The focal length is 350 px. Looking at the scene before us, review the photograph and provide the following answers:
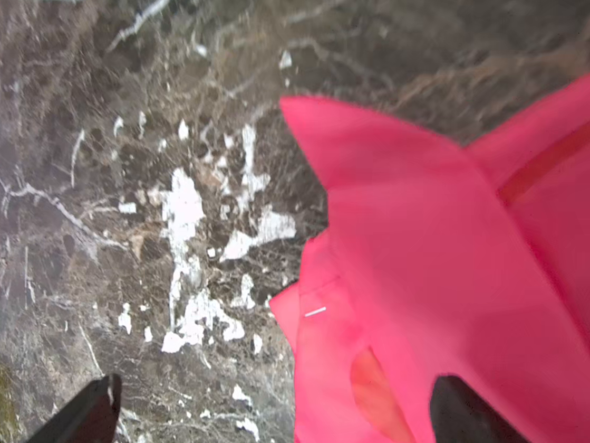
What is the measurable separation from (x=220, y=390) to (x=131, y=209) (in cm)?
11.6

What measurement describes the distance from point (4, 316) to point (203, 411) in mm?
273

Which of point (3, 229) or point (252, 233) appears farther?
point (3, 229)

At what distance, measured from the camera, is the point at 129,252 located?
22.5cm

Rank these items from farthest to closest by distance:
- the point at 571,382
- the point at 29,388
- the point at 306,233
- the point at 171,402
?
the point at 29,388, the point at 171,402, the point at 306,233, the point at 571,382

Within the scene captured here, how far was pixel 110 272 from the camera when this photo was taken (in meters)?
0.238

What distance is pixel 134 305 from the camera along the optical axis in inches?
8.96

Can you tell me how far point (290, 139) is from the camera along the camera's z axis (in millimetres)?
159

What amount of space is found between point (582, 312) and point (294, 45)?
0.135m

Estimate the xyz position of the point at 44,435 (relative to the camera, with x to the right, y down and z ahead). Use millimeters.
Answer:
(-51, 40, 70)

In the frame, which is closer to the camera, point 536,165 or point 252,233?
point 536,165

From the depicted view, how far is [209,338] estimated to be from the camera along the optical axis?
0.642ft

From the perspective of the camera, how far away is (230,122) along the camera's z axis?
0.176 meters

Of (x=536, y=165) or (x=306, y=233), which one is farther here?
(x=306, y=233)

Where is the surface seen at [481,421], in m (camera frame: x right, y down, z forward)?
(0.040, 0.040, 0.083)

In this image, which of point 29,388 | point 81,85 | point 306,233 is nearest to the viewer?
point 306,233

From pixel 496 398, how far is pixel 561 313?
0.032 meters

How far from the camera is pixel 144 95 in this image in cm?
20.6

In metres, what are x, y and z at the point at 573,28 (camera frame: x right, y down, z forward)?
(0.082, -0.054, 0.109)

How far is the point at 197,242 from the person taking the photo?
0.194 meters

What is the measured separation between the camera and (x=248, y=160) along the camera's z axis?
0.565 ft

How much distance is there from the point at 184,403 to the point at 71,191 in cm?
16.6
